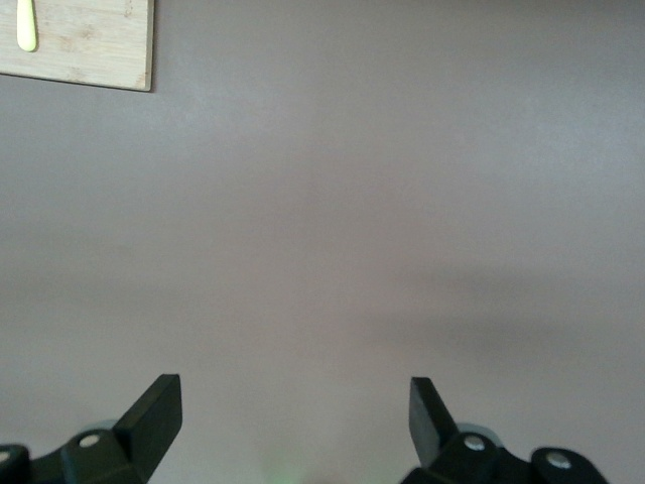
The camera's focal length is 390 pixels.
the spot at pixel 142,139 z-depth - 22 inches.
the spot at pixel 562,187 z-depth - 22 inches.
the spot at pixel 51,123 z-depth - 22 inches.
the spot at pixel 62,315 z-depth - 24 inches.
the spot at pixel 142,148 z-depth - 22 inches.
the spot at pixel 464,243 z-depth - 23 inches.
